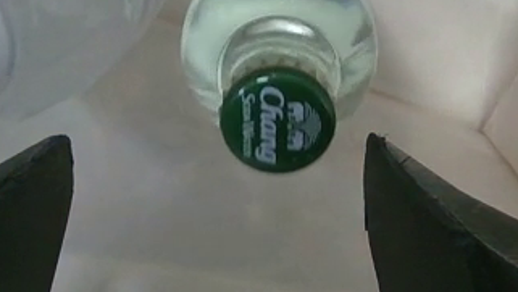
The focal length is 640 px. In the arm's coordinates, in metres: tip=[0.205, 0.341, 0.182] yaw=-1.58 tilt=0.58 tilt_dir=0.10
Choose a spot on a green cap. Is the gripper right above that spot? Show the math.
Green cap: at (276, 112)
Spot straight below the gripper: (214, 147)
Offset right in the image: about 0.014 m
Offset up in the image: about 0.010 m
Image right, in the arm's axes = (cos(yaw), sin(yaw)) = (cos(-1.58), sin(-1.58)) = (-0.009, -1.000)
Image up, in the arm's axes = (-sin(yaw), cos(yaw)) = (1.000, -0.009)
Move = offset right * image right + offset up * image up = 0.014 * (-0.009, -1.000) + 0.010 * (1.000, -0.009) = (0.010, -0.014) m
Goal = tip + move = (0.205, 0.341) + (0.010, -0.014) = (0.215, 0.327) m
Distance to move = sqrt(0.010^2 + (-0.014)^2) = 0.017 m
Lined up (within 0.02 m)? 0.017 < 0.02, so yes
